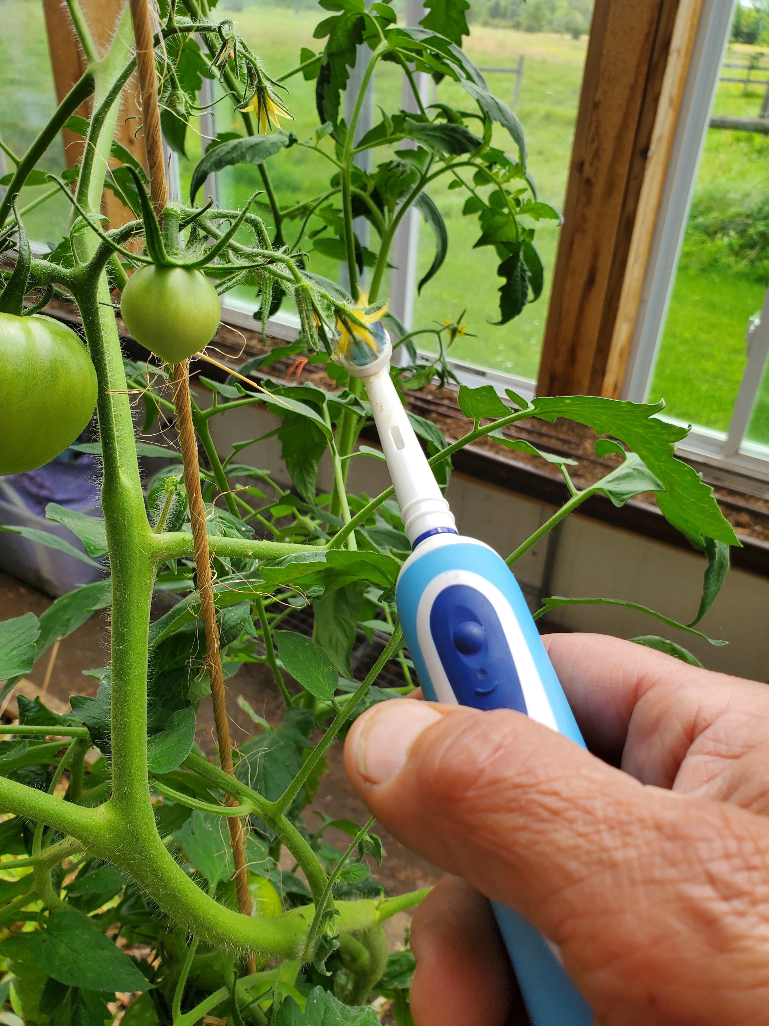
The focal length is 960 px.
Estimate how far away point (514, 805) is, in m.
0.34
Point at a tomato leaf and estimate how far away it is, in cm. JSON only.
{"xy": [654, 455], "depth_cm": 43.1}
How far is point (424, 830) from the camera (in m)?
0.37
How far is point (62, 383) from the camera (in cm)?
31.5
